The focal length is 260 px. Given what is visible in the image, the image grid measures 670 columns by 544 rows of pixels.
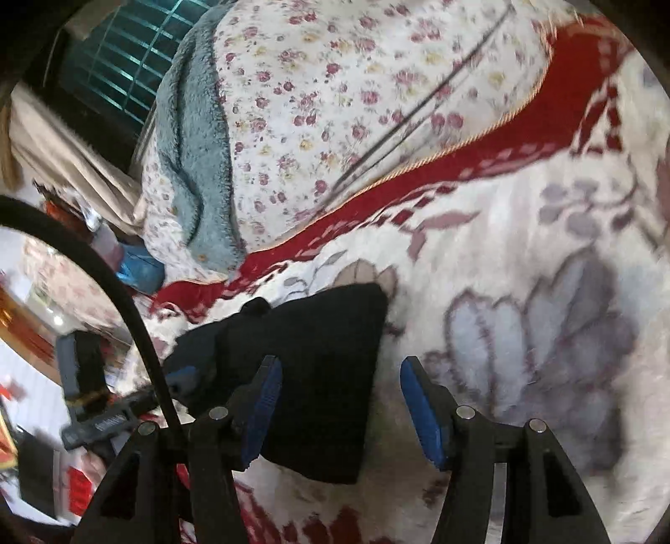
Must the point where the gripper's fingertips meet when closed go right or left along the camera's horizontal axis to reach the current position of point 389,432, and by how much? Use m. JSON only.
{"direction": "right", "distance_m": 0.029}

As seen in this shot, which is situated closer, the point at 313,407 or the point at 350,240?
the point at 313,407

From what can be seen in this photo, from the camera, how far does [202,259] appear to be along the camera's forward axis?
26.20 inches

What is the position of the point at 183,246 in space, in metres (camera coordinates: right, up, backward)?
(-0.499, 0.167, -0.724)

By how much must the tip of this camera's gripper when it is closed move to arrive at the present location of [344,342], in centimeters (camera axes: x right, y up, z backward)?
(0.5, 0.6, -4.4)

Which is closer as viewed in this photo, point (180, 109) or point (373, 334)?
point (373, 334)

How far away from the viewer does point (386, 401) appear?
0.476ft

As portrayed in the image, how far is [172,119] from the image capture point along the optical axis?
416 mm

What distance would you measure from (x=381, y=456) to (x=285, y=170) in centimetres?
46.3

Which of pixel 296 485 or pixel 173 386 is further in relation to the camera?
pixel 173 386

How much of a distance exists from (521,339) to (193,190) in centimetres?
71.3

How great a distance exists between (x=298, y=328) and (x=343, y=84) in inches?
15.58

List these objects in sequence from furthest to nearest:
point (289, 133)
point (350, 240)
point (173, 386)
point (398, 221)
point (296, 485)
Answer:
point (289, 133) > point (350, 240) > point (398, 221) > point (173, 386) > point (296, 485)

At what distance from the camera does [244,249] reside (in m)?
0.585

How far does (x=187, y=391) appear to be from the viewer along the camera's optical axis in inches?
7.88

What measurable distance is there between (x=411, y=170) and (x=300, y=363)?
0.319 metres

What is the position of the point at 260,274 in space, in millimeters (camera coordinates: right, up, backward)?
(-147, 45, -485)

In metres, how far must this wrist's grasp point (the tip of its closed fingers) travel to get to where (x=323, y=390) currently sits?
0.040

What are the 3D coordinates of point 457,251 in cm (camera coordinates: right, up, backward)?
(8.9, 3.4, -17.4)

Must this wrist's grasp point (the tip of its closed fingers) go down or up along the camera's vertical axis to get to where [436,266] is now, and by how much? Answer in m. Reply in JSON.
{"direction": "up", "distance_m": 0.059}

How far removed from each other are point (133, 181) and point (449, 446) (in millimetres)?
1519

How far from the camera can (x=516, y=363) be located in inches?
4.17

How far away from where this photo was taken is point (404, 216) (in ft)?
0.843

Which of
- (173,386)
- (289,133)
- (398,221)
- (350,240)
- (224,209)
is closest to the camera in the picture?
(173,386)

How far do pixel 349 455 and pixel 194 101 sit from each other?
0.684 metres

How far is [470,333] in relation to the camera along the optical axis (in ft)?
0.447

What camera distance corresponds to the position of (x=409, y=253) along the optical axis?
0.212 m
